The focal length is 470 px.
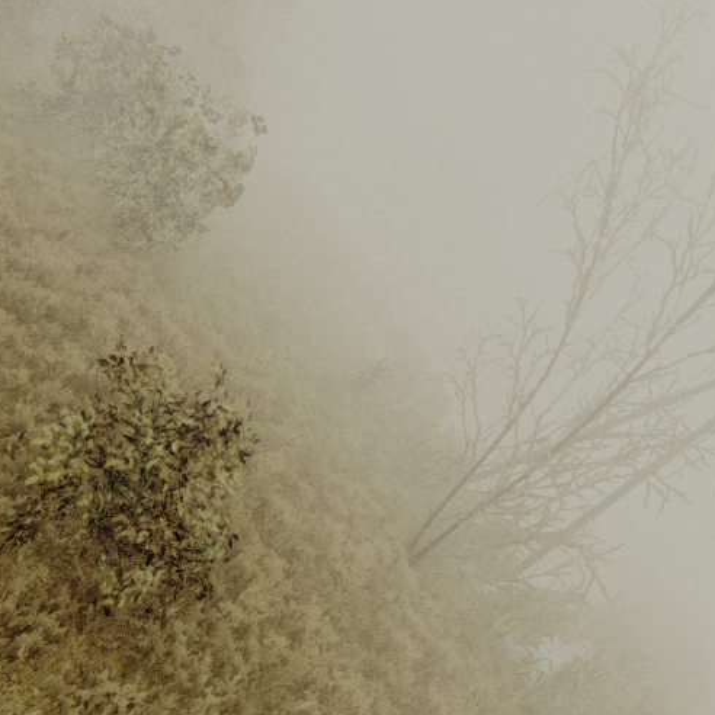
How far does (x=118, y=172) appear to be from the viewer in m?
9.99

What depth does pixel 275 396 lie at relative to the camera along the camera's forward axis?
1056 centimetres

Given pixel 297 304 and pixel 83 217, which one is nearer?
pixel 83 217

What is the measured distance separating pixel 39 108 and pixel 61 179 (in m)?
3.34

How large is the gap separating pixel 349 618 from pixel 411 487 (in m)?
6.38

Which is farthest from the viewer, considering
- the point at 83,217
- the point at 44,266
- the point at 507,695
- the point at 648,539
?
the point at 648,539

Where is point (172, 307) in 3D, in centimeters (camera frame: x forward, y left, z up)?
(1050, 423, 110)

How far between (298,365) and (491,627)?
8791 mm

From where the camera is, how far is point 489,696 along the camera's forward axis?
313 inches

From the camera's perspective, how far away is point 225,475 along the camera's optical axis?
4854 millimetres

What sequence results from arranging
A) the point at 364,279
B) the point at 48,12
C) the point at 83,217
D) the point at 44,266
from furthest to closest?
the point at 364,279 → the point at 48,12 → the point at 83,217 → the point at 44,266

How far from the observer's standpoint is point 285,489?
30.0 feet

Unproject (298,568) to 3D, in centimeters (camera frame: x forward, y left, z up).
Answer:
(709, 94, -337)

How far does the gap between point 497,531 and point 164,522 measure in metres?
11.6

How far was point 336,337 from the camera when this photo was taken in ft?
63.1

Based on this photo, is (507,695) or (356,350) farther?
(356,350)

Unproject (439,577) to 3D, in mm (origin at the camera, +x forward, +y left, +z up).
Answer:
(10074, -1809, -4926)

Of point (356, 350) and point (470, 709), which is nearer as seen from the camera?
point (470, 709)

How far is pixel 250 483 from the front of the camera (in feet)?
25.5

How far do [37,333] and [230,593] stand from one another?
4.88 m

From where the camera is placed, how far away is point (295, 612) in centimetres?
655
